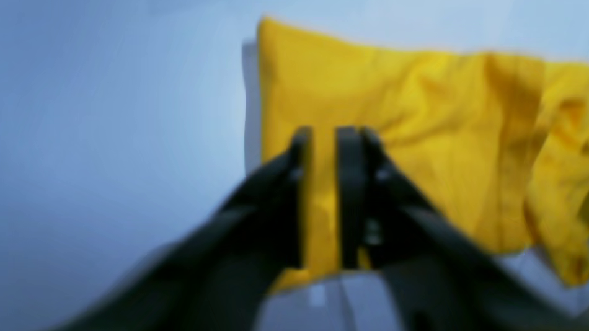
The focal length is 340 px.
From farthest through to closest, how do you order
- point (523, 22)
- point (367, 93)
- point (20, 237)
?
1. point (523, 22)
2. point (367, 93)
3. point (20, 237)

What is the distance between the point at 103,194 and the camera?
194 millimetres

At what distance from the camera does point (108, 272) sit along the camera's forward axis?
0.618ft

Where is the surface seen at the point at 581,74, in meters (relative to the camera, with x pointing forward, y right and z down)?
(0.345, 0.326, -0.104)

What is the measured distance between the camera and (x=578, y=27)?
0.361 meters

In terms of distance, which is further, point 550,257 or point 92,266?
point 550,257

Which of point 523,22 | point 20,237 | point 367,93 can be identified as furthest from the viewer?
point 523,22

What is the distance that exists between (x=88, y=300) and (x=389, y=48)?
260 millimetres

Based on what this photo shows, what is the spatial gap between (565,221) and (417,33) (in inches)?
9.35

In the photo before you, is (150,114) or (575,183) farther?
(575,183)

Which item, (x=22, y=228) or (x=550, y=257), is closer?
(x=22, y=228)

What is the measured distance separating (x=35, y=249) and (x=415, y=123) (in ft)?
0.815

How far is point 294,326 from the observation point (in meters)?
0.213

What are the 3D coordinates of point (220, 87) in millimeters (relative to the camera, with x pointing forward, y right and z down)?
(223, -46, -50)

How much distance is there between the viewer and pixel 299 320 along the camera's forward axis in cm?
21.4

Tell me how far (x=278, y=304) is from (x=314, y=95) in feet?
0.454

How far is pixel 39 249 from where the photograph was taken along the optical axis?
7.15 inches

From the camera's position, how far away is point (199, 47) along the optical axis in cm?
22.3

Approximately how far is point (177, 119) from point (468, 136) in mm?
228

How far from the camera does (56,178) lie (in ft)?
0.620

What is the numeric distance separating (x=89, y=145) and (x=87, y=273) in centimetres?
6.7

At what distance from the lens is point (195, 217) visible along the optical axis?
8.09 inches

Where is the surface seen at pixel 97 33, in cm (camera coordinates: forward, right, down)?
(20.7, -11.3, -7.6)
